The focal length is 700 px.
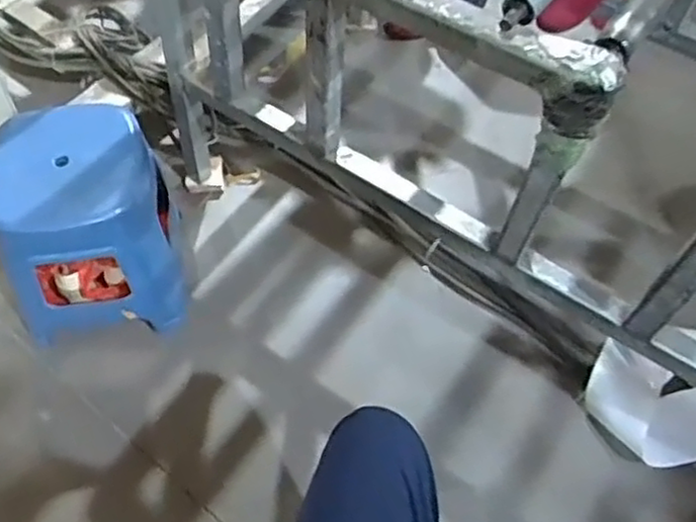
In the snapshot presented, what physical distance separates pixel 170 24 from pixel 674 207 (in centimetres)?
105.3

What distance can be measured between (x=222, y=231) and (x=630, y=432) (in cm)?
80.3

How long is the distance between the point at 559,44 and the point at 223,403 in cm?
80.8

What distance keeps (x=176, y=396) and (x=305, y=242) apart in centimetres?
39.2

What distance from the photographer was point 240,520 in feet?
3.701

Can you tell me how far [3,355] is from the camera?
4.087ft

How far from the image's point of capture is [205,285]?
132.4 cm

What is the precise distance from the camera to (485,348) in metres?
1.334

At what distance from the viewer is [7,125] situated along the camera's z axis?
1128 mm

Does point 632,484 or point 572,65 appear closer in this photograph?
point 572,65

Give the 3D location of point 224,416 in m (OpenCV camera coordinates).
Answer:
(-0.224, 0.273, 1.228)

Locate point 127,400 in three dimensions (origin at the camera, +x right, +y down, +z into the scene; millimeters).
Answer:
(-394, 246, 1212)

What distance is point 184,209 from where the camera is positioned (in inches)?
56.23

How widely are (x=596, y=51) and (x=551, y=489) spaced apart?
0.737 meters

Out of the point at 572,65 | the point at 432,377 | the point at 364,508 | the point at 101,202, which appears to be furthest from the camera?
the point at 432,377

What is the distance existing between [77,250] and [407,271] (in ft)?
2.055

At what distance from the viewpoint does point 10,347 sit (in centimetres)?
125.6

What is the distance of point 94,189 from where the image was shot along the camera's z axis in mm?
1058

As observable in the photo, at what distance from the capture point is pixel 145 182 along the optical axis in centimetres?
110.8

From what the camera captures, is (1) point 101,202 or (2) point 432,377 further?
(2) point 432,377

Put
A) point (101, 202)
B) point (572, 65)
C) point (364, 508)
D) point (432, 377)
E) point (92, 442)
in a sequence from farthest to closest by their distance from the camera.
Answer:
1. point (432, 377)
2. point (92, 442)
3. point (101, 202)
4. point (572, 65)
5. point (364, 508)

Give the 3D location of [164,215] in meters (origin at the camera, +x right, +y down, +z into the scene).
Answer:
(-0.343, -0.083, 1.260)

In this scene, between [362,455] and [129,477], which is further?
[129,477]
